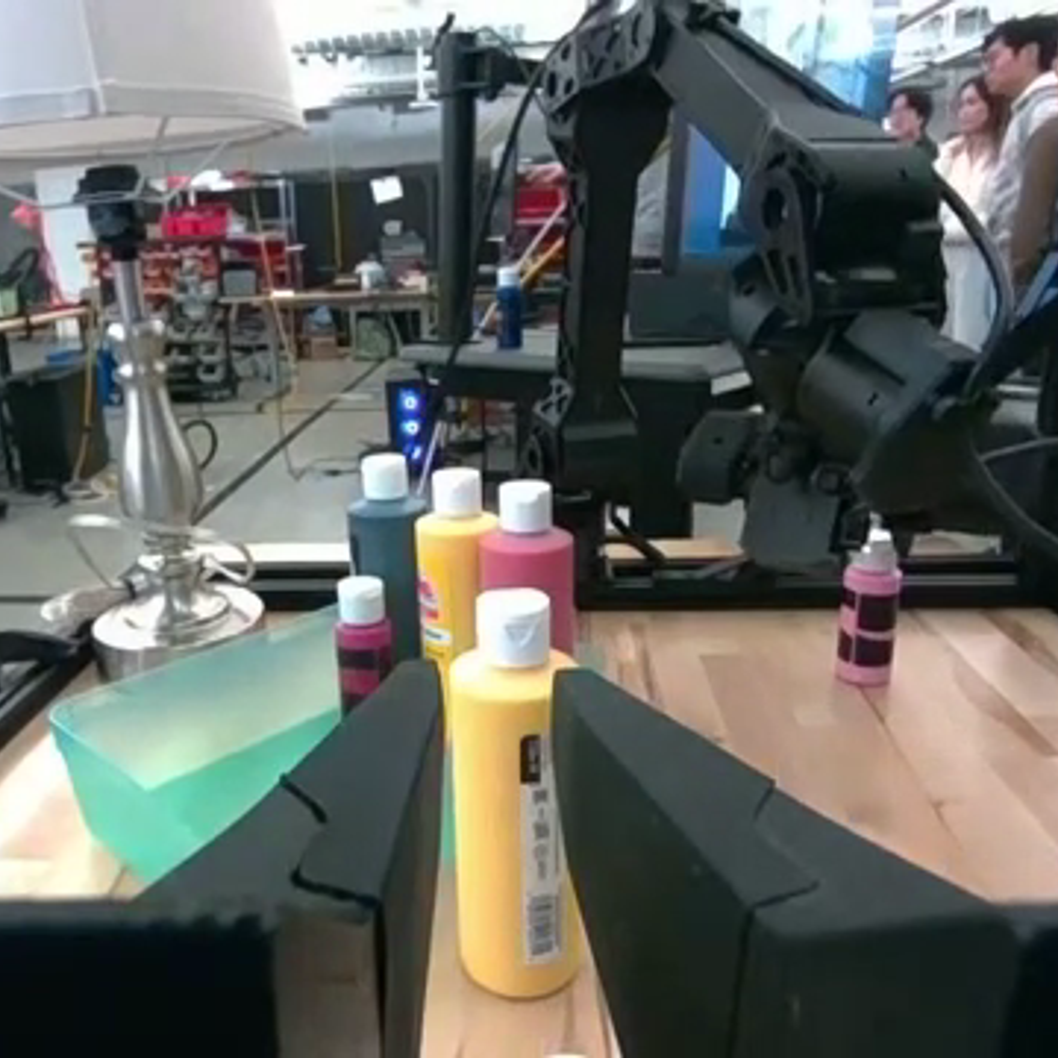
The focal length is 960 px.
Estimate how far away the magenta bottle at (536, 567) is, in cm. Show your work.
Physical span: about 4.5 cm
Edges: (483, 567), (571, 567)
Span in pixels = 571 - 483 = 88 px
Distance from the camera = focal length * physical span / span in pixels = 960 * 4.5 / 88 = 49.1 cm
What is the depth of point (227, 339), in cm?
514.6
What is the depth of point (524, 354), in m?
1.15
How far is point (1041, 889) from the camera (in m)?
0.43
